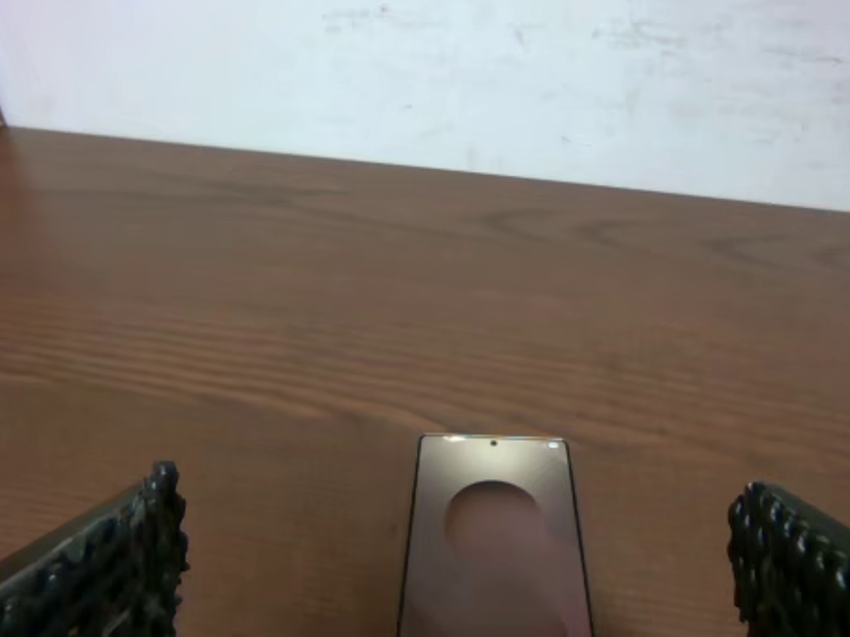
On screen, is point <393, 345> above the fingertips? yes
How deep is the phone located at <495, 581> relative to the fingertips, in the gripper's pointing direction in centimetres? 10.7
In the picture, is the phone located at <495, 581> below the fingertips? yes
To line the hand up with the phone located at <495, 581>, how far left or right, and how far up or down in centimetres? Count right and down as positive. (0.8, 14.7)
